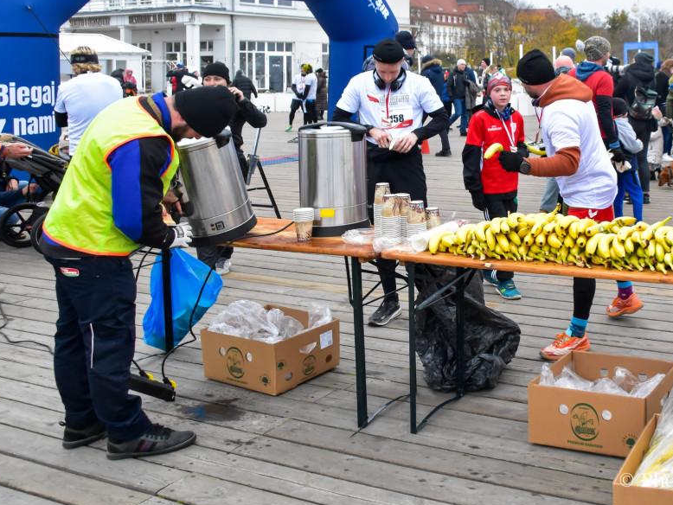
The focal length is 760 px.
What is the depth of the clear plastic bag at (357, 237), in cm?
364.5
